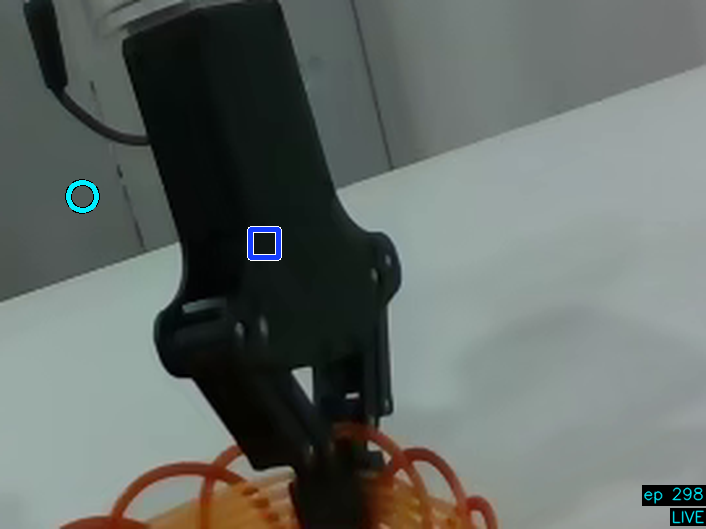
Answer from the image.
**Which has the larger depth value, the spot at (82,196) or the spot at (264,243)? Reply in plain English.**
The spot at (82,196), it's more distant.

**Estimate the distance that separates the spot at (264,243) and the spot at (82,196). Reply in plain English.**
~1.587 metres

